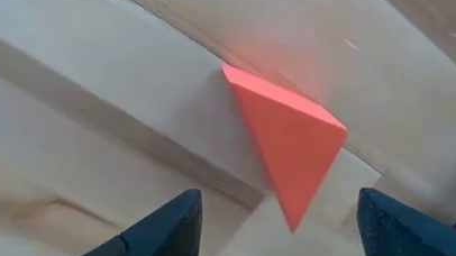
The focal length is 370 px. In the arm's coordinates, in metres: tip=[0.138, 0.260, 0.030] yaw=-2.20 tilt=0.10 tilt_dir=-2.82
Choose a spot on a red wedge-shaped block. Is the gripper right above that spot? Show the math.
Red wedge-shaped block: at (299, 133)
Spot straight below the gripper: (278, 183)
Offset right in the picture ≈ 0.006 m
Offset up in the picture ≈ 0.018 m
Picture right, in the arm's axes = (cos(yaw), sin(yaw)) = (cos(-2.20), sin(-2.20)) = (-0.589, -0.808)
Picture up, in the arm's axes = (-sin(yaw), cos(yaw)) = (0.808, -0.589)
Move = offset right × picture right + offset up × picture up = 0.006 × (-0.589, -0.808) + 0.018 × (0.808, -0.589) = (0.011, -0.015) m
Goal = tip + move = (0.138, 0.260) + (0.011, -0.015) = (0.149, 0.245) m
Distance to move = √(0.011² + (-0.015)²) = 0.019 m
Lined up (within 0.02 m)? 0.019 < 0.02, so yes
